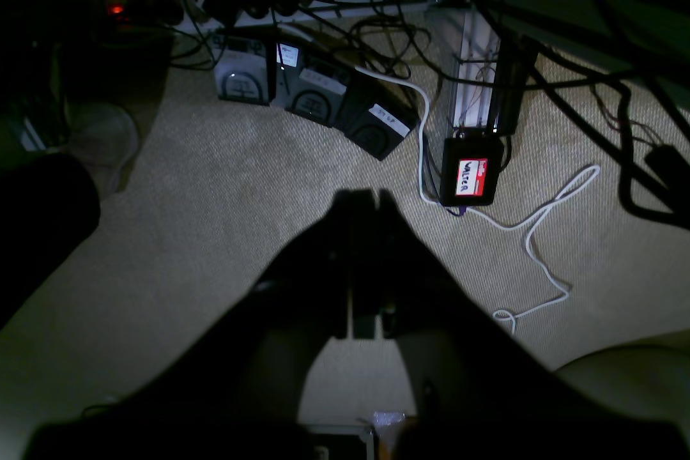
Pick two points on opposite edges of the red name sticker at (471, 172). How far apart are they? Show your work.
Physical span: about 7.8 cm
Edges: (468, 196), (473, 158)
Apparent span = sqrt((473 - 468)^2 + (196 - 158)^2) = 38 px
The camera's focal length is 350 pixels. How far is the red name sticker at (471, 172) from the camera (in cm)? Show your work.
Distance = focal length * physical span / apparent span = 350 * 7.8 / 38 = 71.8 cm
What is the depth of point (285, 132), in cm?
72.4
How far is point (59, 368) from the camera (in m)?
1.19
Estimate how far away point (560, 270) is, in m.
0.97
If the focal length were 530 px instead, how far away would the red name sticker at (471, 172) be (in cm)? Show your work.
Distance = focal length * physical span / apparent span = 530 * 7.8 / 38 = 108.8 cm
